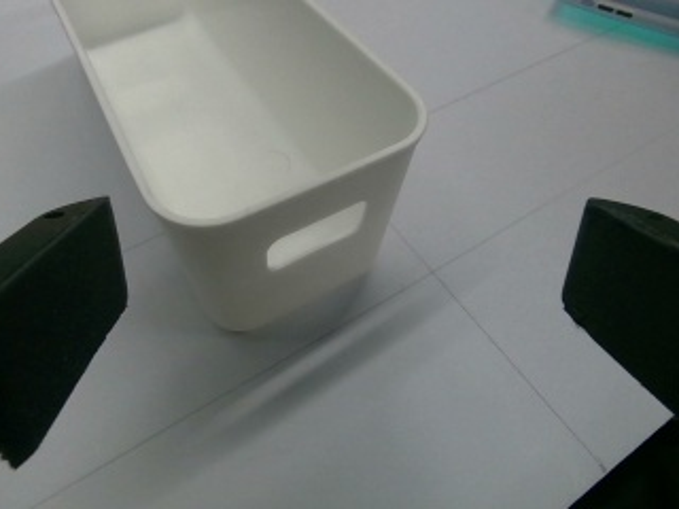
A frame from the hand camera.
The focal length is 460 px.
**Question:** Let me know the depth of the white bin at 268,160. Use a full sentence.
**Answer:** Looking through the camera, the white bin at 268,160 is about 26.6 centimetres away.

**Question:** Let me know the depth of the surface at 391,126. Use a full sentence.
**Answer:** Looking through the camera, the surface at 391,126 is about 17.6 centimetres away.

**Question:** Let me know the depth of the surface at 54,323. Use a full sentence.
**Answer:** Looking through the camera, the surface at 54,323 is about 6.8 centimetres away.

